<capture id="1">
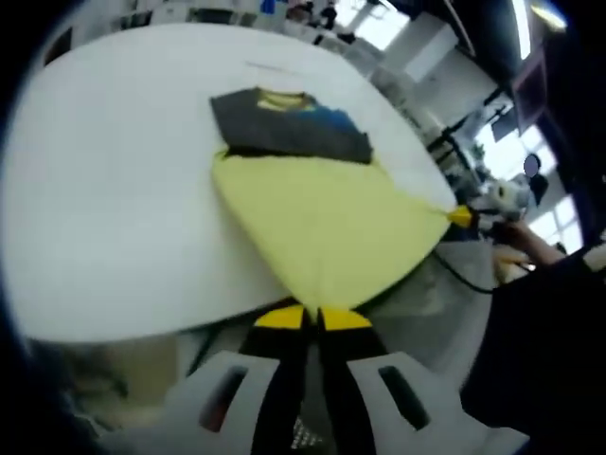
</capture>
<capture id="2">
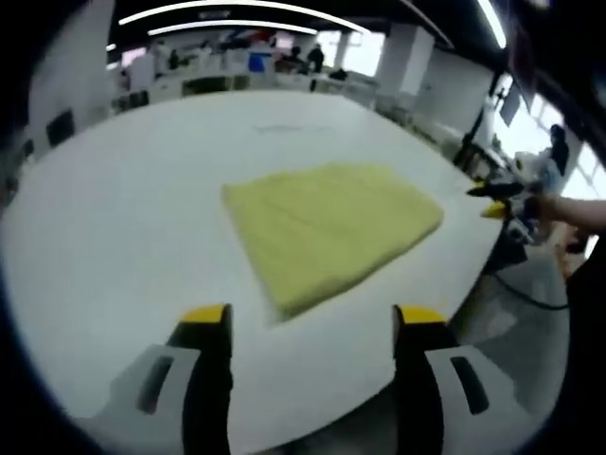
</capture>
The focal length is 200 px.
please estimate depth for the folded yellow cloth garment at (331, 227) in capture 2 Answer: Close to 0.281 meters.
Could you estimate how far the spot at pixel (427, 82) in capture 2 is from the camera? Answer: It's about 3.500 meters away.
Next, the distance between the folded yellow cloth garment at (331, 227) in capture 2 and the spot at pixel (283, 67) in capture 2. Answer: It's about 2.577 meters.
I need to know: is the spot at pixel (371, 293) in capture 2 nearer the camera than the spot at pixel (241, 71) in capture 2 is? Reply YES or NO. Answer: YES
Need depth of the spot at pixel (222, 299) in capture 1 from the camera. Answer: The depth is 0.178 meters.
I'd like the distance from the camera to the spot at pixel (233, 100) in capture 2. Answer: 0.698 meters, roughly.
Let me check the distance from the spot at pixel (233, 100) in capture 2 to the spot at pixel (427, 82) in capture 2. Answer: They're about 5.222 meters apart.
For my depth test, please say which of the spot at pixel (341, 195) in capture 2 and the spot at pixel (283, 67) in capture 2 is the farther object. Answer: the spot at pixel (283, 67) in capture 2
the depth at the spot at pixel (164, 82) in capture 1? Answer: Its depth is about 0.252 meters.
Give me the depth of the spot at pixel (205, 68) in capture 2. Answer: Somewhere near 1.498 meters.
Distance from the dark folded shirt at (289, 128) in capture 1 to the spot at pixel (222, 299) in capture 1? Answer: approx 0.290 meters
